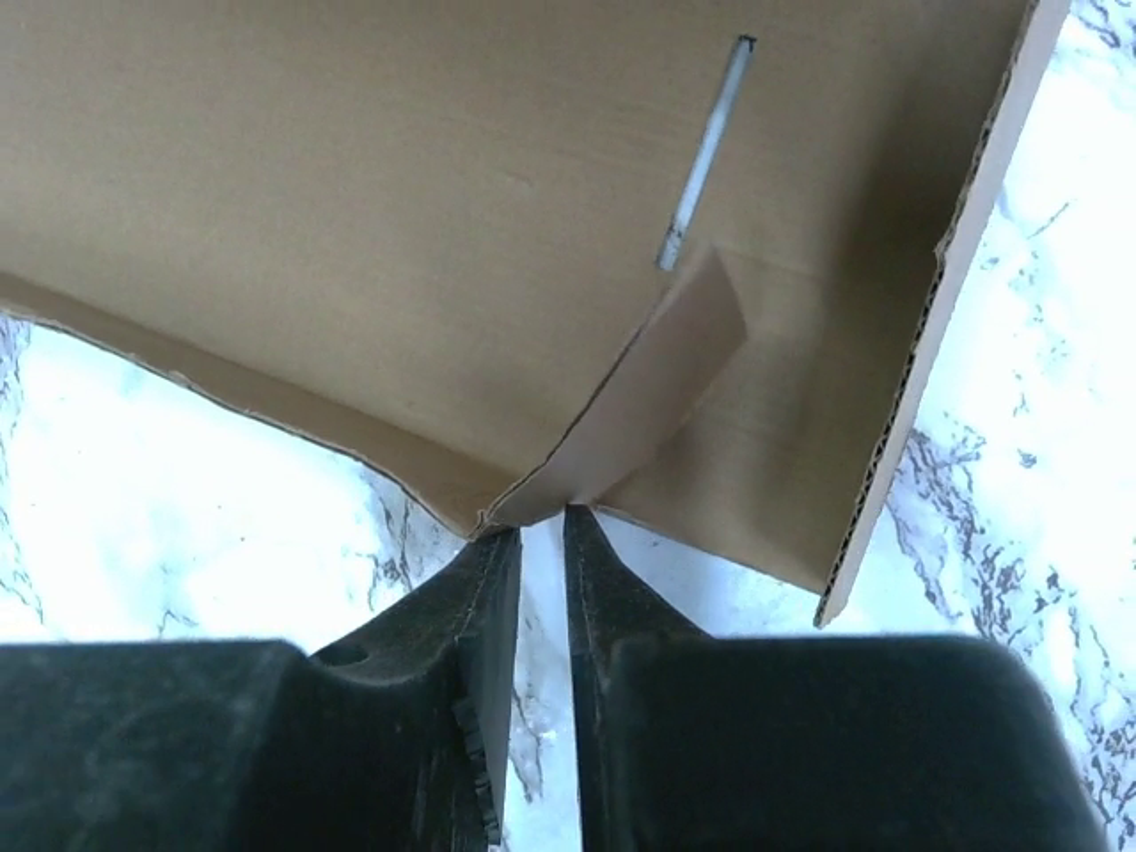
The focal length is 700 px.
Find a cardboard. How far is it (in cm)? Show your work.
Position in the image: (368, 220)
Endpoints: (16, 311), (948, 311)
Apparent size = 948 - 16 = 932 px
Real size ~ 24.6 cm
Distance = focal length * real size / apparent size = 700 * 24.6 / 932 = 18.5 cm
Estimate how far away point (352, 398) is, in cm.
18.2
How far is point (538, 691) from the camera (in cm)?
17.3
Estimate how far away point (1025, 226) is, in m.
0.159
